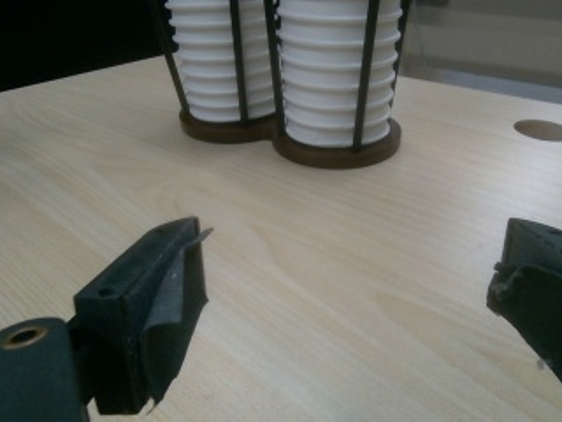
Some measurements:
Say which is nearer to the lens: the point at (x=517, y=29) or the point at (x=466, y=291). point at (x=466, y=291)
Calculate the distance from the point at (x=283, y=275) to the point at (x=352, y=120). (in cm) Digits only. 13.0
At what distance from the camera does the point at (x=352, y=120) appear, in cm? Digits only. 26.8
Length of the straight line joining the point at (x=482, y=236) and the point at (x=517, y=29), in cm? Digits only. 154.2
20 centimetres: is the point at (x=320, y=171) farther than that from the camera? Yep
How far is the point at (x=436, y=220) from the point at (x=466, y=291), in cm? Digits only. 5.6
